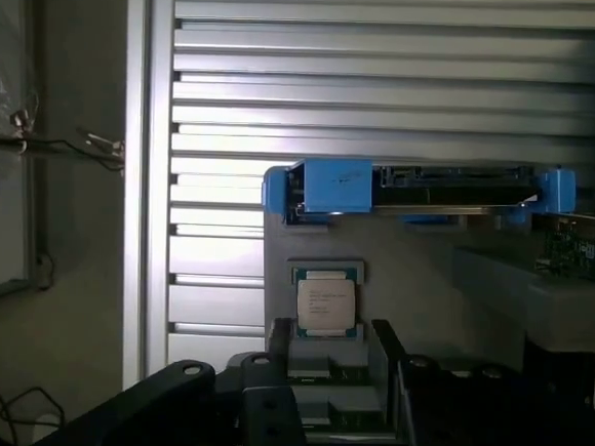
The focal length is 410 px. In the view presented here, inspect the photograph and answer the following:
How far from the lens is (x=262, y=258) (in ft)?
1.040

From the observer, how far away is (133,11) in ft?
1.009

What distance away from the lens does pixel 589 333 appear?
0.168 m

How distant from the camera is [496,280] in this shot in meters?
0.231

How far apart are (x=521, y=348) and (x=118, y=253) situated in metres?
1.091

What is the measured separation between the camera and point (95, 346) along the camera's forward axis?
117.8 cm

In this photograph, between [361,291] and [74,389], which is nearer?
[361,291]

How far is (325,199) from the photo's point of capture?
0.153 m

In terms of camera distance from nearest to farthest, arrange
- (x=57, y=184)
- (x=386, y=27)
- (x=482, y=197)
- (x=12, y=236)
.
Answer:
(x=482, y=197) → (x=386, y=27) → (x=12, y=236) → (x=57, y=184)

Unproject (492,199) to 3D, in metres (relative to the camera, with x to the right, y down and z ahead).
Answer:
(0.076, -0.009, 0.157)

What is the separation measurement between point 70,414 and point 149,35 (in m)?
1.274

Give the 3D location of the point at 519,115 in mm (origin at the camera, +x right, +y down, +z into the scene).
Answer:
(169, -82, 305)

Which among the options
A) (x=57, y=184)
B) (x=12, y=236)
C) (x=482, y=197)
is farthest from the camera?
(x=57, y=184)

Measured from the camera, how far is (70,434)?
0.076 meters

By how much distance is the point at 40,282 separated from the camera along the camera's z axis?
1.144 metres

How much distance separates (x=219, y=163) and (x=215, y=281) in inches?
3.67

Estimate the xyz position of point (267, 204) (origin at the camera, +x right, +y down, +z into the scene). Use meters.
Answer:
(-0.011, -0.007, 0.152)

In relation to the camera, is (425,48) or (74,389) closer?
(425,48)

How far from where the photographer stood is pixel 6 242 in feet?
3.451

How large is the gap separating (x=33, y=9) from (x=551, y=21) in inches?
50.81

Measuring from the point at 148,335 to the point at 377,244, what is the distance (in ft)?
0.651

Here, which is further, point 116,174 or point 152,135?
point 116,174

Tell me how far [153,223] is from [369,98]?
0.639 ft
